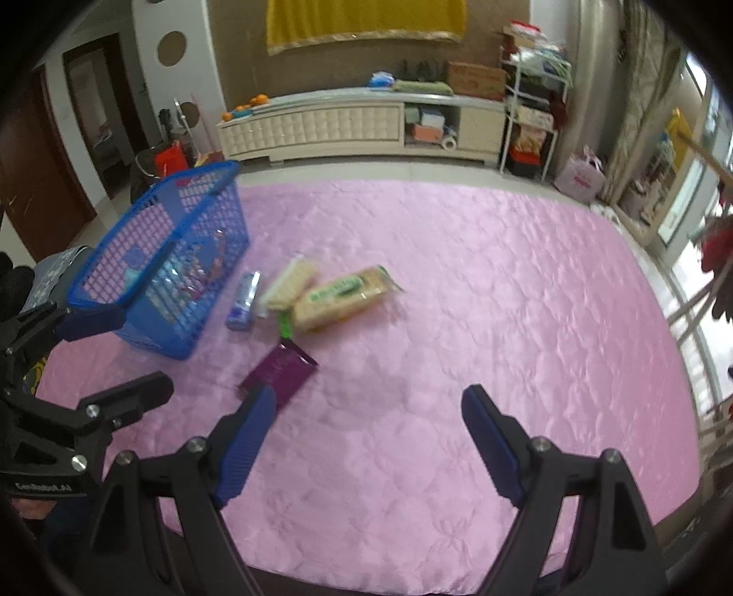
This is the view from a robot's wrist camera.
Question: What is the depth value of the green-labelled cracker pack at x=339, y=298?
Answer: ~29.0 cm.

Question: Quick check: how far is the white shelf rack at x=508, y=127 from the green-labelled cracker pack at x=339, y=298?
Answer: ~157.7 cm.

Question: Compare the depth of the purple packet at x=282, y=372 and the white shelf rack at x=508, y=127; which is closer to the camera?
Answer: The purple packet.

